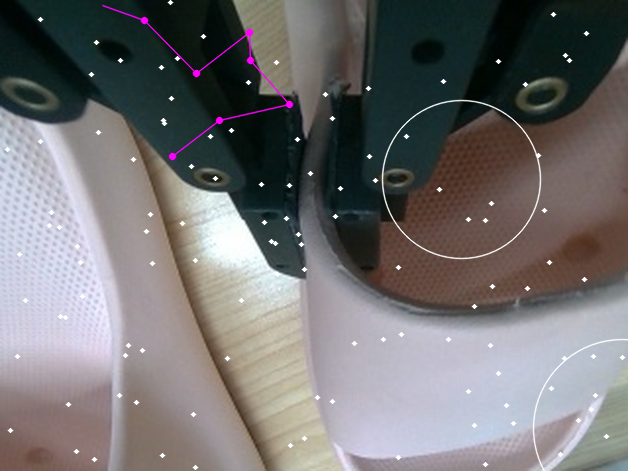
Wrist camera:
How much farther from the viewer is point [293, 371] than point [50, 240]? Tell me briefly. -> Subtracting the depth of point [50, 240] from that of point [293, 371] gives 5.0 centimetres.
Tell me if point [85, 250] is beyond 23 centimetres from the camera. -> No.
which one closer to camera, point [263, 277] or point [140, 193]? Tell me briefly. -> Between point [263, 277] and point [140, 193], the one closer to the camera is point [140, 193].
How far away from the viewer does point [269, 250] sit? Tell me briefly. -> The depth of point [269, 250] is 10.1 centimetres.
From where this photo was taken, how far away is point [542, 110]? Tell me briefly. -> Along the camera's viewing axis, point [542, 110] is 6.0 centimetres out.
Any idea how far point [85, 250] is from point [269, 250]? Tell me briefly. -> Going straight from point [85, 250] to point [269, 250] covers 6.3 centimetres.
